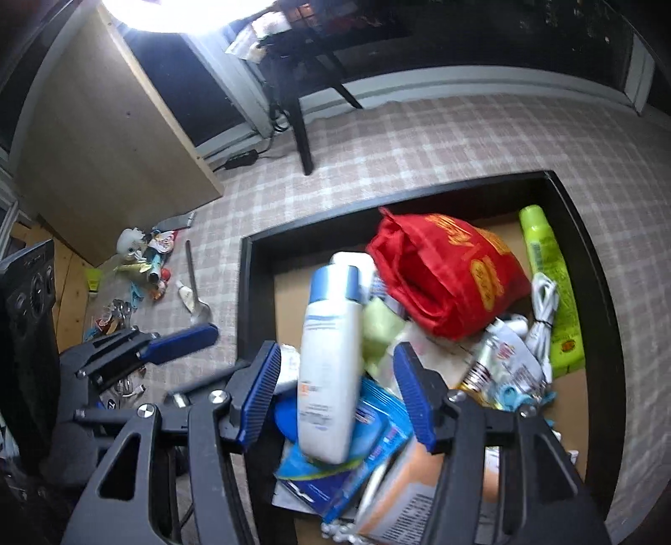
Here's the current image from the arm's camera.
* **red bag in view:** Y
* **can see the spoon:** Y
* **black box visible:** Y
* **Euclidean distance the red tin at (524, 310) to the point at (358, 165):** Not in the image
